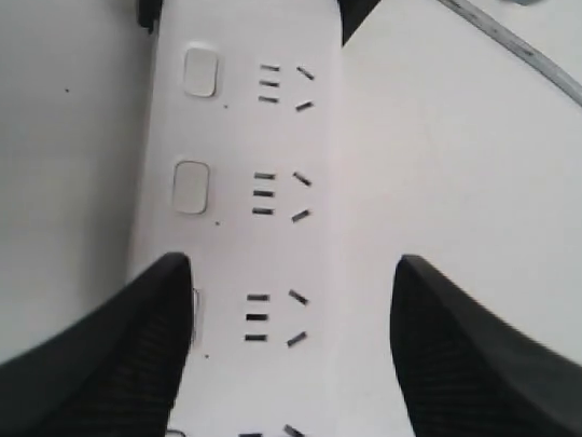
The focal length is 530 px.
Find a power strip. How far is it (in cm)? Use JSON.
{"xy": [234, 188], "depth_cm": 18.3}
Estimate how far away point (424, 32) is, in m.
0.26
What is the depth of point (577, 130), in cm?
28.0
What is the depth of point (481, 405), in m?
0.07
